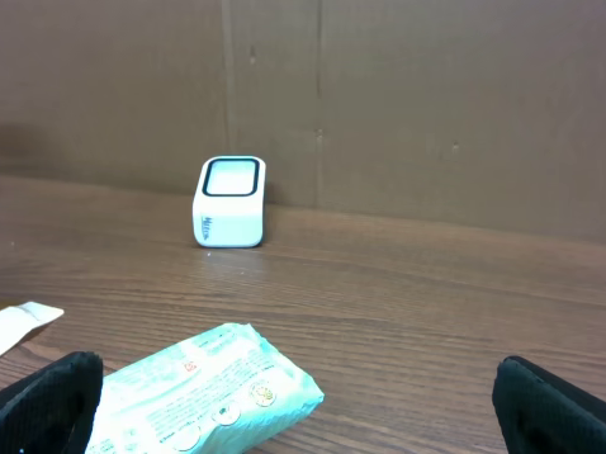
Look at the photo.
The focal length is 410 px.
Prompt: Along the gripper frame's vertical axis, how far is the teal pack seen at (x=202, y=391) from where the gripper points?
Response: 79 mm down

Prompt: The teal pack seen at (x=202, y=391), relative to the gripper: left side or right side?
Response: left

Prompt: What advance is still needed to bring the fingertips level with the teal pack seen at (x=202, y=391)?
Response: approximately 69 mm

